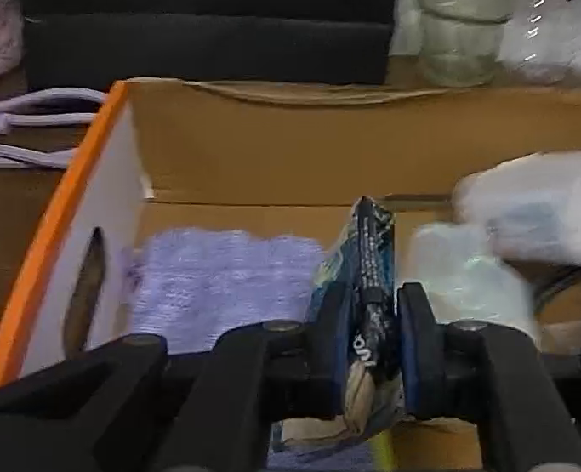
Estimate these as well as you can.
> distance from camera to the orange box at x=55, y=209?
20.7 cm
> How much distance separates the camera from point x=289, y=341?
10.3 cm
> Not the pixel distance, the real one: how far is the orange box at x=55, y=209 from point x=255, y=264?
9.3 cm
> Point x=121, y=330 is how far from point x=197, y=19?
21.9 cm
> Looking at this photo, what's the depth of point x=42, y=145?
37.1 cm
